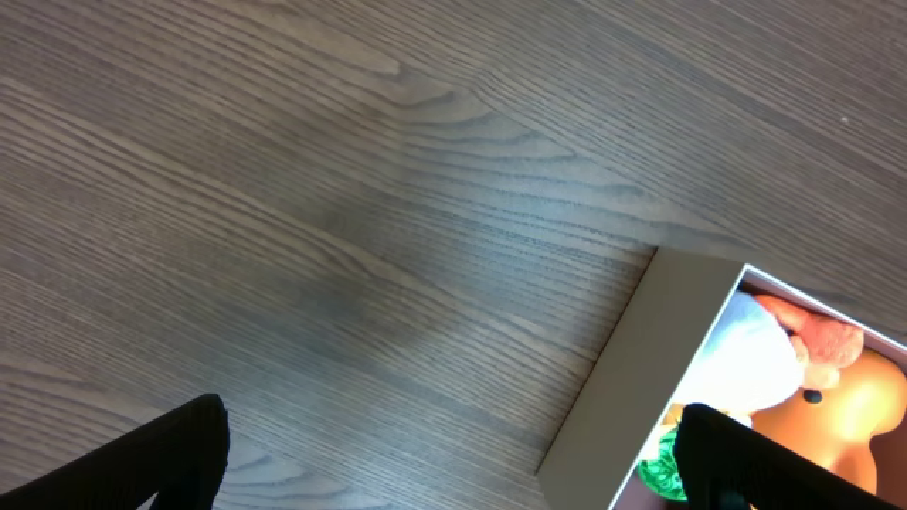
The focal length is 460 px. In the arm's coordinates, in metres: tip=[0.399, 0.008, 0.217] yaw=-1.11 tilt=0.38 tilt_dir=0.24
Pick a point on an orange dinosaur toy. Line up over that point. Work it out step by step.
Orange dinosaur toy: pixel (826, 339)
Spot straight below the gripper: (425, 277)
Offset right in the picture ≈ 0.221 m
Offset up in the picture ≈ -0.024 m
Picture right, in the arm's axes = (cos(yaw), sin(yaw)) = (cos(-1.11), sin(-1.11)) = (0.445, -0.896)
Picture up, in the arm's axes = (-sin(yaw), cos(yaw)) = (0.896, 0.445)
Move = offset right · picture right + offset up · picture up = 0.221 · (0.445, -0.896) + (-0.024) · (0.896, 0.445) = (0.077, -0.209) m
Goal = tip + move = (0.399, 0.008) + (0.077, -0.209) = (0.476, -0.201) m
Distance to move = √(0.077² + (-0.209)²) = 0.223 m
Lined up before the move (within 0.02 m)? 0.223 ≥ 0.02, so no
